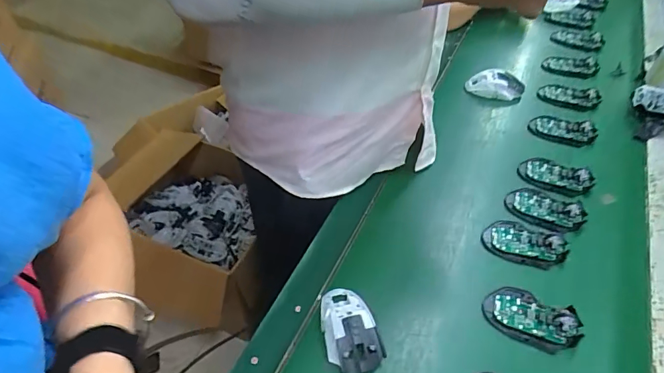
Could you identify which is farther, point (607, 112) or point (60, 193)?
point (607, 112)

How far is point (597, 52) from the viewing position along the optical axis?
3.540ft

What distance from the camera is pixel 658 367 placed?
0.54 m

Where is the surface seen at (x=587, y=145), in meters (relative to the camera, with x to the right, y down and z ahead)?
(0.479, -0.077, 0.828)

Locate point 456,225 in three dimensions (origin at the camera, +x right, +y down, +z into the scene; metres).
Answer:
(0.193, 0.061, 0.674)

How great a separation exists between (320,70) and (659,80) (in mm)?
797

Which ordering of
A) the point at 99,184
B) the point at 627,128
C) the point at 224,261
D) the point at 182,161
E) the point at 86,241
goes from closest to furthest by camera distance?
the point at 86,241, the point at 99,184, the point at 627,128, the point at 224,261, the point at 182,161

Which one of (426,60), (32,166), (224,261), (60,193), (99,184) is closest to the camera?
(32,166)

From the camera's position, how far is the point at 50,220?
21.9 cm

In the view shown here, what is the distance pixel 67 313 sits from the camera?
263 mm

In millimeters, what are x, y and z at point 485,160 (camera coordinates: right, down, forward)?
(278, -47, 793)

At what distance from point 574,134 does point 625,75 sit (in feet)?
0.98

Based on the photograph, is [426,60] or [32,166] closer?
[32,166]

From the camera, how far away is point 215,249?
1.17 meters

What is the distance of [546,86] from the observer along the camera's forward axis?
954 millimetres

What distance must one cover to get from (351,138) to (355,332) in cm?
28.1

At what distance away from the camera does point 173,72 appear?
2396mm

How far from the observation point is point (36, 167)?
205 millimetres

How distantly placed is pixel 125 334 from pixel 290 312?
1.087 ft

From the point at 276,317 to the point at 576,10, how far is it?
45.80 inches

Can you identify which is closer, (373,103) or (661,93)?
(373,103)

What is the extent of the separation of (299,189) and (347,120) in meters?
0.14

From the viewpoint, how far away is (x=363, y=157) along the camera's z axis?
0.70m
